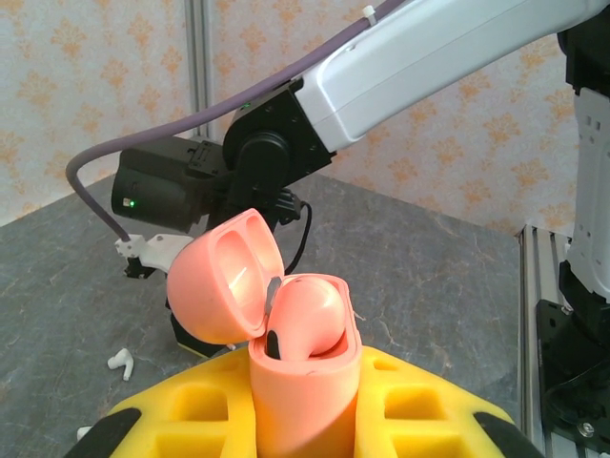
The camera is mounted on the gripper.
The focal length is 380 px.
Of the spot at column 431, row 211 and the pink charging case @ column 305, row 381, which has the smaller depth?
the pink charging case @ column 305, row 381
Report the depth value at the spot at column 451, row 110.
25.6 in
Can you tell how far the spot at column 124, row 144 is from the camera?
9.9 in
what is distance of the spot at column 307, row 303 to the camera
2.7 in
distance camera the spot at column 562, row 37
10.6 in
Tell me the distance from the viewpoint to the spot at column 472, row 409.
2.4 in
Please give distance of the pink charging case @ column 305, row 381 from the spot at column 431, row 211.
26.8 in
how far the spot at column 124, row 144 from the spot at column 472, row 409
10.1 in
